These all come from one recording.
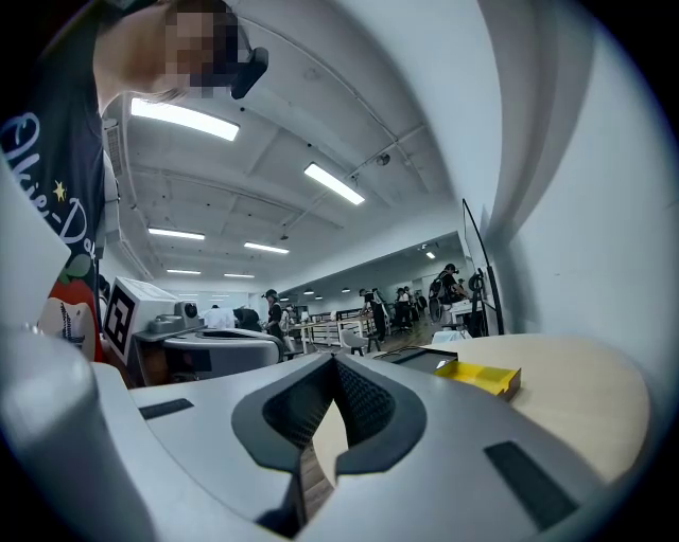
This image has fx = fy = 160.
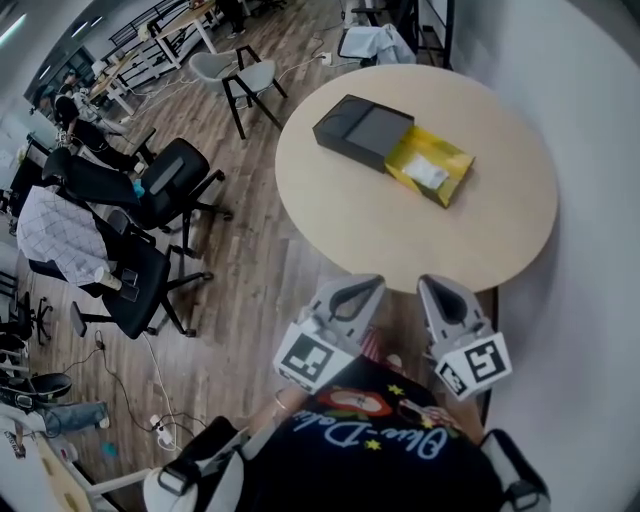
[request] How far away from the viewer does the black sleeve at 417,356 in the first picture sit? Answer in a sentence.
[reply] The depth of the black sleeve at 417,356 in the first picture is 0.53 m.
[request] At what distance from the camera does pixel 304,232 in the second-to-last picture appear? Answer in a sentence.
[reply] The camera sees pixel 304,232 in the second-to-last picture at a depth of 4.69 m.
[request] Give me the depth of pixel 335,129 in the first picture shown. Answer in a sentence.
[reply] From the lens, pixel 335,129 in the first picture shown is about 1.78 m away.
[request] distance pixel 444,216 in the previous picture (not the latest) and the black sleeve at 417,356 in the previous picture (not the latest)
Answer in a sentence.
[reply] The distance of pixel 444,216 in the previous picture (not the latest) from the black sleeve at 417,356 in the previous picture (not the latest) is about 3.21 m.
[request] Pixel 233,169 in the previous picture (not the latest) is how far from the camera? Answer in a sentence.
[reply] The camera depth at pixel 233,169 in the previous picture (not the latest) is 2.16 m.
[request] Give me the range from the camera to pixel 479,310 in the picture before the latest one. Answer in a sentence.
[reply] Pixel 479,310 in the picture before the latest one has a depth from the camera of 2.01 m.
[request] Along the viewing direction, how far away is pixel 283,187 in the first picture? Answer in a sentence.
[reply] The camera sees pixel 283,187 in the first picture at a depth of 2.86 m.
